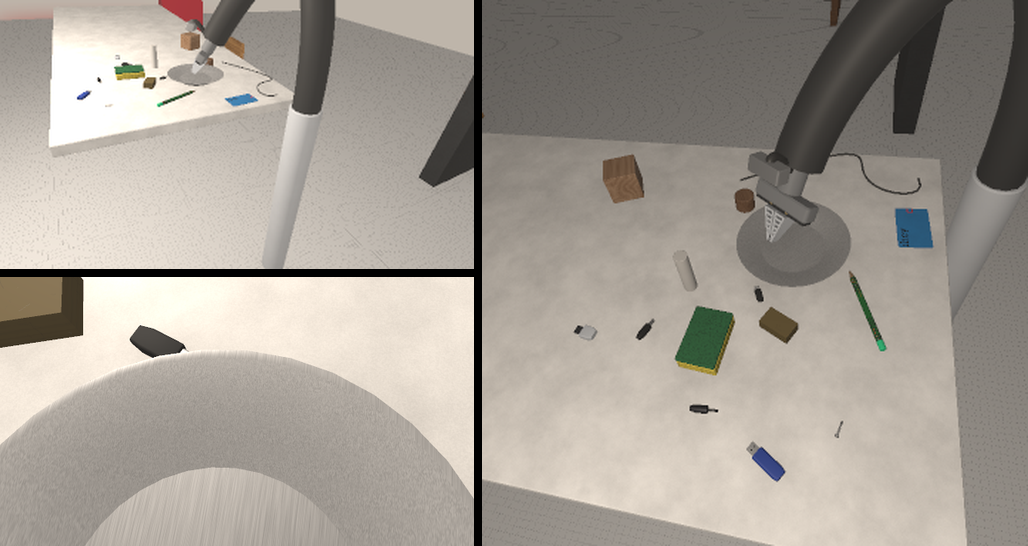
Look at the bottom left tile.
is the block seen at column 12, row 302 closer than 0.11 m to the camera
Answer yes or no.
No
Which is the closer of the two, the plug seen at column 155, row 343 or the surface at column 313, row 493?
The surface at column 313, row 493
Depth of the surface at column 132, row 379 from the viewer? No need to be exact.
0.15 m
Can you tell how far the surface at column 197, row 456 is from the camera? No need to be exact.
0.15 m
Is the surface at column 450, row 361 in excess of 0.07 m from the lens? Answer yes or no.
Yes
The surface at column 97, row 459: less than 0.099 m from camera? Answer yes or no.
No
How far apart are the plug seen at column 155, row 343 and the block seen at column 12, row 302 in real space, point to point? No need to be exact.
0.06 m
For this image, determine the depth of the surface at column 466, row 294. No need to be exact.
0.16 m
